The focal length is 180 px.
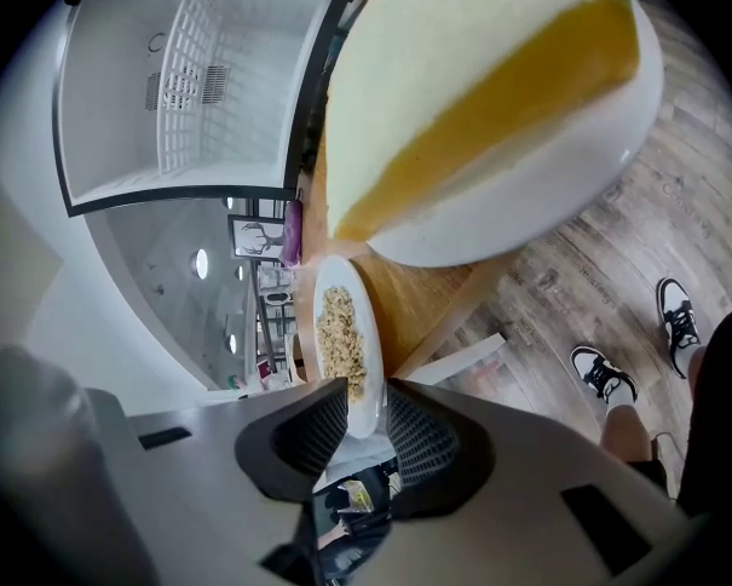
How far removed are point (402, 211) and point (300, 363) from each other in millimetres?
1260

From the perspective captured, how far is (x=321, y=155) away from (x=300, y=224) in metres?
0.166

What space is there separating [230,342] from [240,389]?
95.62 inches

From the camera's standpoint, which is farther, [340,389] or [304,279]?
[304,279]

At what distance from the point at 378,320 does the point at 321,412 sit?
0.065m

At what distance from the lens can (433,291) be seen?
7.1 centimetres

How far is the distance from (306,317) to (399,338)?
0.301 m

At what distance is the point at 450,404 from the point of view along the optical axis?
71 mm

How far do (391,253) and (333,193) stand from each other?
3.9 cm

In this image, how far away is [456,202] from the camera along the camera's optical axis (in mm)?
47

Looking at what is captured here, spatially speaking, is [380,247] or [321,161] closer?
[380,247]

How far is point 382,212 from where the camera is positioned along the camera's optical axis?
0.211 feet

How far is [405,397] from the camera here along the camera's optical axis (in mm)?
84

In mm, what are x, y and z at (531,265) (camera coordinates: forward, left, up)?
(552, -630, 103)

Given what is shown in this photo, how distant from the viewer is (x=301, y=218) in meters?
0.365

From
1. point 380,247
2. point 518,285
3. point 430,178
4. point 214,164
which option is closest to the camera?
point 430,178

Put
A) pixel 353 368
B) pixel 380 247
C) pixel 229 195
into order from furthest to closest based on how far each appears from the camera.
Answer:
1. pixel 229 195
2. pixel 353 368
3. pixel 380 247

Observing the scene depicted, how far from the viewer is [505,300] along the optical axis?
0.659m

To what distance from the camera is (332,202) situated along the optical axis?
0.262ft

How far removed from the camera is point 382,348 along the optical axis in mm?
117

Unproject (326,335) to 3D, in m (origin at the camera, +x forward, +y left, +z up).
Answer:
(0.151, 0.034, -0.036)

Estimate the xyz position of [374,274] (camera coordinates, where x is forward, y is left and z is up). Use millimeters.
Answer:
(123, -6, 13)

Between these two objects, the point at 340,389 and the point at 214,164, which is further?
the point at 214,164
